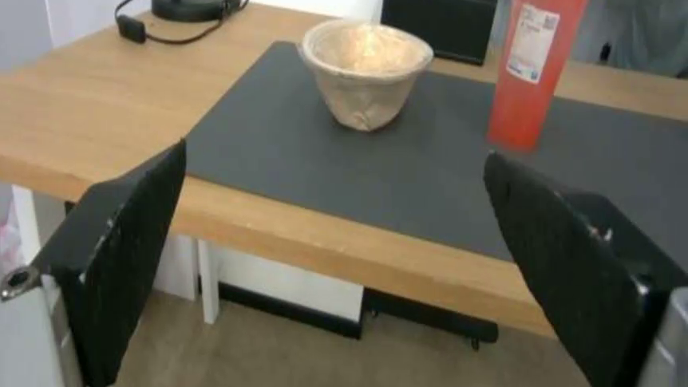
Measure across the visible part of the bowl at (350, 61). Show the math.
Real size ~ 13.1 cm
Opposite edges: (305, 33), (406, 98)
Size in pixels = sqrt((406 - 305)**2 + (98 - 33)**2) = 120 px
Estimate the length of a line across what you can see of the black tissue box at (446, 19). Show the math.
Real size ~ 19.6 cm
Opposite edges: (382, 6), (490, 28)
Size in pixels = sqrt((490 - 382)**2 + (28 - 6)**2) = 110 px
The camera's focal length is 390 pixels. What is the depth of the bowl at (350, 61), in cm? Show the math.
Distance from the camera = focal length * real size / size in pixels = 390 * 13.1 / 120 = 42.6 cm
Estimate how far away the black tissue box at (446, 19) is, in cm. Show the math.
Distance from the camera = focal length * real size / size in pixels = 390 * 19.6 / 110 = 69.5 cm
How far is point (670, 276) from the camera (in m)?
0.075
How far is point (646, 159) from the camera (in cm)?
46.6
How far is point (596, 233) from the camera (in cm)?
8.4
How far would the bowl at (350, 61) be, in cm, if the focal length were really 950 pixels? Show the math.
Distance from the camera = focal length * real size / size in pixels = 950 * 13.1 / 120 = 103.7 cm
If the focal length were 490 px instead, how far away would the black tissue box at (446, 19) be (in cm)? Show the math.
Distance from the camera = focal length * real size / size in pixels = 490 * 19.6 / 110 = 87.3 cm
